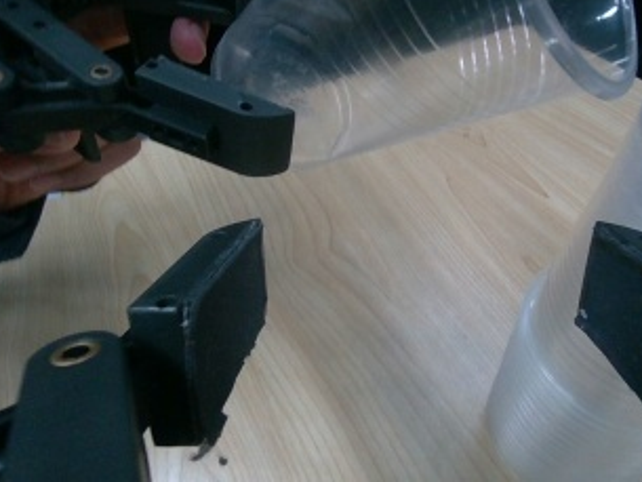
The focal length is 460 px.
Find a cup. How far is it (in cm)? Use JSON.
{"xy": [396, 57], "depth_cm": 8.9}
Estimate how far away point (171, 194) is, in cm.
34.9
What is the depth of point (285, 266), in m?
0.299
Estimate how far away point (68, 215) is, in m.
0.337
